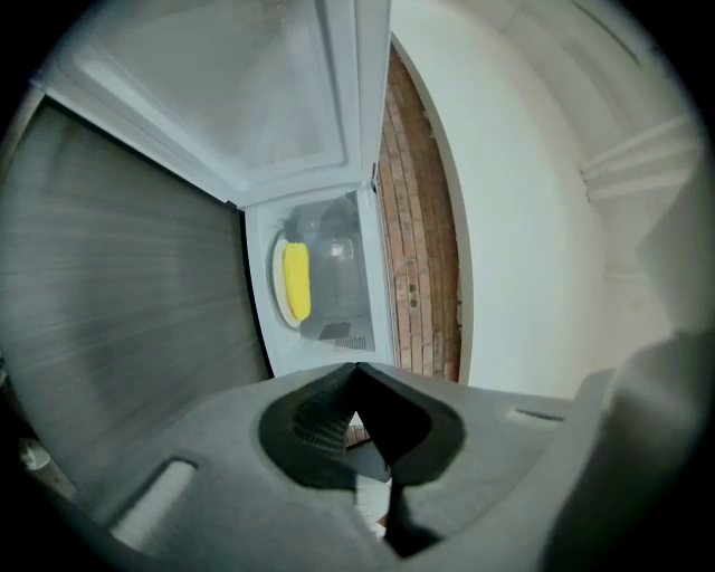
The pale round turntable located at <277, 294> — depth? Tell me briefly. Around 28.8 cm.
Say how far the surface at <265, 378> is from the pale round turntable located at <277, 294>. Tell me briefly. ~17.4 cm
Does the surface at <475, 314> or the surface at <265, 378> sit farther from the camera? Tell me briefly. The surface at <475, 314> is deeper.
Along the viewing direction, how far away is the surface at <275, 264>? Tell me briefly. Roughly 28.8 cm.
